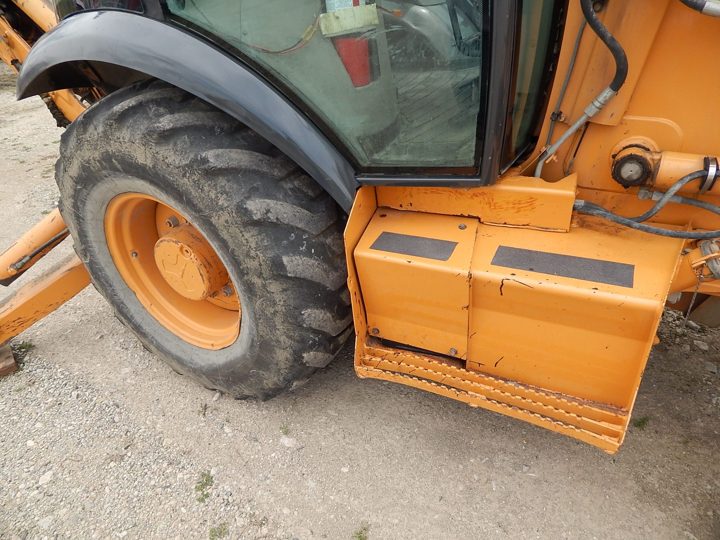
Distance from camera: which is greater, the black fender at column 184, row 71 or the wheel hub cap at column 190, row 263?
wheel hub cap

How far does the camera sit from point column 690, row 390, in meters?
2.261

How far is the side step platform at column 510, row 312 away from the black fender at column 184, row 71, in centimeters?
117.3

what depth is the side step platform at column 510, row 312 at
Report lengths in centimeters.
161.0

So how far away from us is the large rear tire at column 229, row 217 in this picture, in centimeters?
176.6

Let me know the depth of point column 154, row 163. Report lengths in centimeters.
181.3

